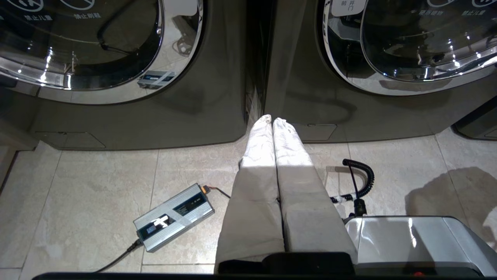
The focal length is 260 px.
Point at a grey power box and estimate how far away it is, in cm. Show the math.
Location: (181, 212)
Opposite edges: (140, 238), (206, 197)
Span in the image = √((206 - 140)² + (238 - 197)²) = 78 px
Physical span ≈ 21.5 cm
Depth = focal length · physical span / span in the image = 260 · 21.5 / 78 = 71.7 cm
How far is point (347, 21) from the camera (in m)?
0.432
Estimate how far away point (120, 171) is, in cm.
84.8
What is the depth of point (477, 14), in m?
0.447
